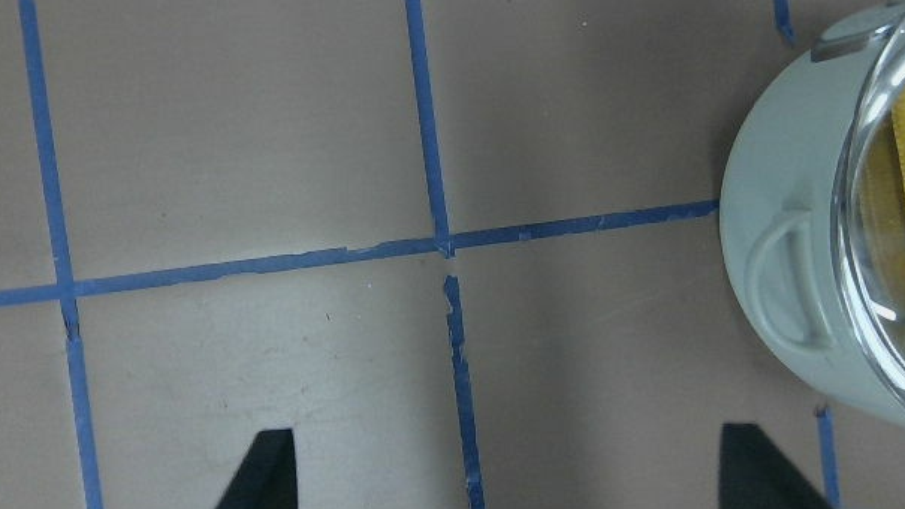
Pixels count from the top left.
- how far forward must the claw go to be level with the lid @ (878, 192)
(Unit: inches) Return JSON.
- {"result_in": 11}
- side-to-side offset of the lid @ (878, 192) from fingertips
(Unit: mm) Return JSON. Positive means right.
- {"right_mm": 253}
